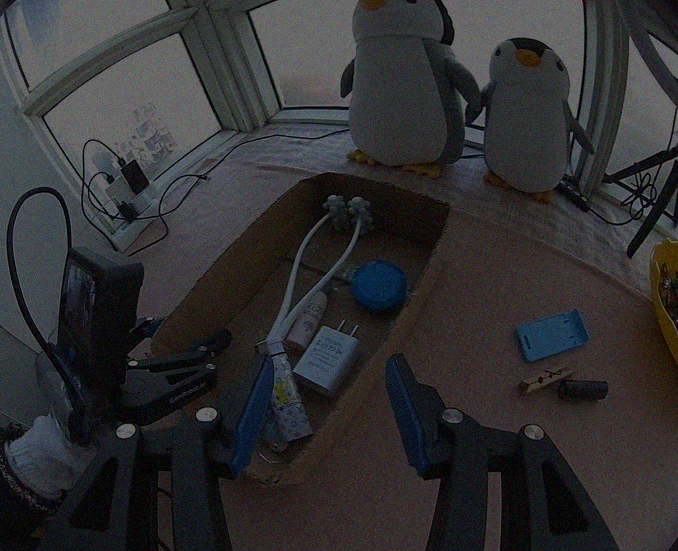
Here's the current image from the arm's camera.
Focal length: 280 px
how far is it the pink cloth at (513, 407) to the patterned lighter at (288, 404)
Approximately 179 mm

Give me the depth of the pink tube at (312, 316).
Approximately 243 mm

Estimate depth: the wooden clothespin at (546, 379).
Approximately 174 mm

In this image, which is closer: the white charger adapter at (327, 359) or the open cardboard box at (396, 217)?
The white charger adapter

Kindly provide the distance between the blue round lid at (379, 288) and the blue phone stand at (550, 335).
Approximately 167 mm

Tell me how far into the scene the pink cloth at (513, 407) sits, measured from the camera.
Approximately 179 mm

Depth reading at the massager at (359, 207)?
Approximately 275 mm

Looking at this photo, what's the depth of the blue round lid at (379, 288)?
Approximately 244 mm

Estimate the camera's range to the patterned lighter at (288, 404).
Approximately 192 mm

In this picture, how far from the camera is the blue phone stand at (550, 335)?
Approximately 201 mm

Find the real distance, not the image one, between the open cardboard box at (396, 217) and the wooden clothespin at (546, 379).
Approximately 212 mm

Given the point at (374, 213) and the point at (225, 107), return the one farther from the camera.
The point at (225, 107)

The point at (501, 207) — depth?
Approximately 312 mm

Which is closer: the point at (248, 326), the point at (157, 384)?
The point at (157, 384)

